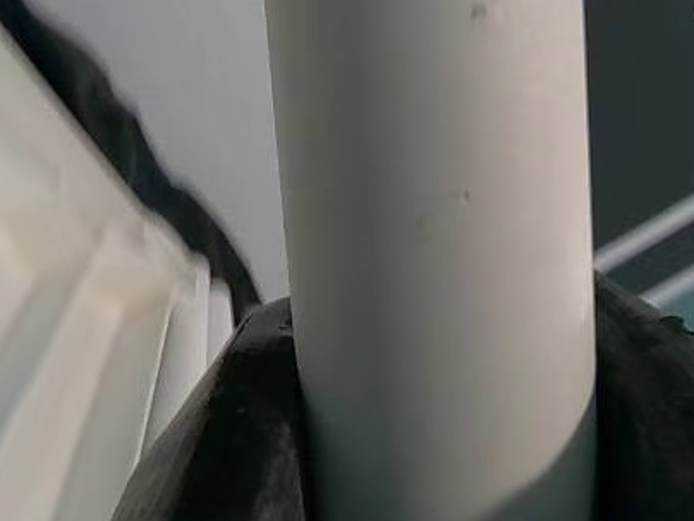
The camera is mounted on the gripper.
Is it the case that pixel <308, 167> lies farther from the camera than pixel <81, 250>? Return a boolean. -> False
If you measured from the camera, would pixel <38, 229> or pixel <559, 325> be closer? -> Pixel <559, 325>.
Tell me the distance between the camera and pixel <193, 434>. -> 0.065 m.
For this image, determine the depth of pixel <375, 408>. -> 0.066 m.
how far away is pixel <359, 21> from the camera in this shot -> 0.062 m.
